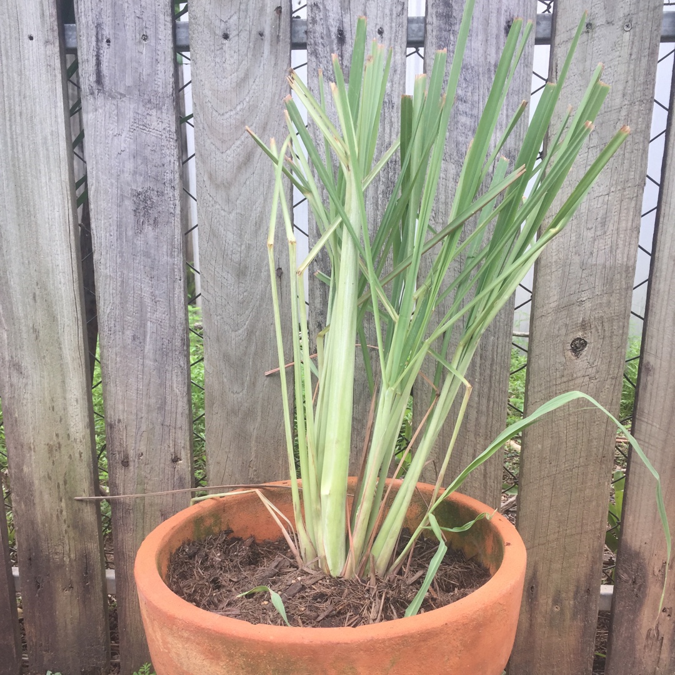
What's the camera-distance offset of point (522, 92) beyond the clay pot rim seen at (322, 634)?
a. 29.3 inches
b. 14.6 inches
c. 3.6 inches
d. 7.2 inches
b
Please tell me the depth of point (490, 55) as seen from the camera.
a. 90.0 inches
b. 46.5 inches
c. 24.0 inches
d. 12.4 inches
b
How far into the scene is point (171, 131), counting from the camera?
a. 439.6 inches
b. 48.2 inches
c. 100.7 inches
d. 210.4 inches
b
